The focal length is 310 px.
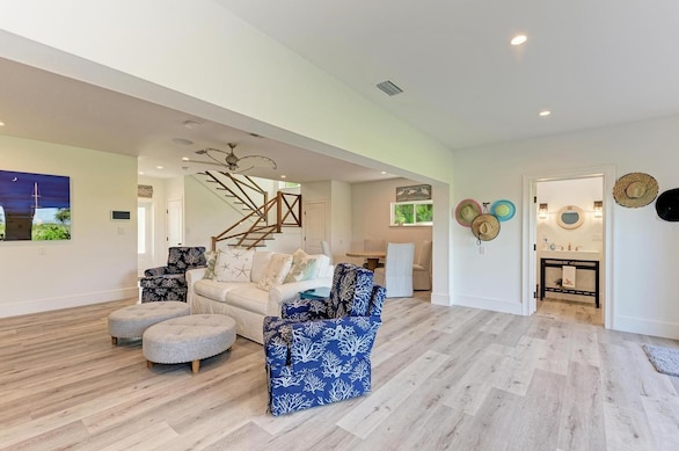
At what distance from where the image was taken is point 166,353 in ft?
8.67

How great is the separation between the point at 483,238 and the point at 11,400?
5.49 meters

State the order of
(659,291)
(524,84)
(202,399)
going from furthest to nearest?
(659,291), (524,84), (202,399)

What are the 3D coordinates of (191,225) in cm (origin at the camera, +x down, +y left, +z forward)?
(0, 387, 813)

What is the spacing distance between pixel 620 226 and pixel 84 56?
213 inches

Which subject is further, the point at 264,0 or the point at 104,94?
the point at 104,94

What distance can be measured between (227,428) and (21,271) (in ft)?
15.8

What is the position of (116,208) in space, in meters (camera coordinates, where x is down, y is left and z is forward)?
(-0.30, 3.94, 5.49)

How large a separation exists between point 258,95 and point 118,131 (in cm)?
313

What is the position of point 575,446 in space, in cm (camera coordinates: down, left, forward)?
(132, -140, 181)

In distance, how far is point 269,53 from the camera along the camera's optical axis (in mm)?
2254

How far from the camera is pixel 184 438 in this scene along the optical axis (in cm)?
189

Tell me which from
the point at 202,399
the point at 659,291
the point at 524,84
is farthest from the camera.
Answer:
the point at 659,291

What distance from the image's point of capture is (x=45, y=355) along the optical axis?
10.2 feet

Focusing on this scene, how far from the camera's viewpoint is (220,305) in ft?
13.1

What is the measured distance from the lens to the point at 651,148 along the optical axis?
374cm

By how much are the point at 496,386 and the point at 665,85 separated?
3182 millimetres

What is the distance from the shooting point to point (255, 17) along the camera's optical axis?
204 centimetres

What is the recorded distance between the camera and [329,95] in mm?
2755

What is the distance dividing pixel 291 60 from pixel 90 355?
340cm

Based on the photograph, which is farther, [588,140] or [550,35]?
[588,140]

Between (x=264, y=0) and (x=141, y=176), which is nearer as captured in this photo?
(x=264, y=0)

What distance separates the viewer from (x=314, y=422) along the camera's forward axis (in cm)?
205
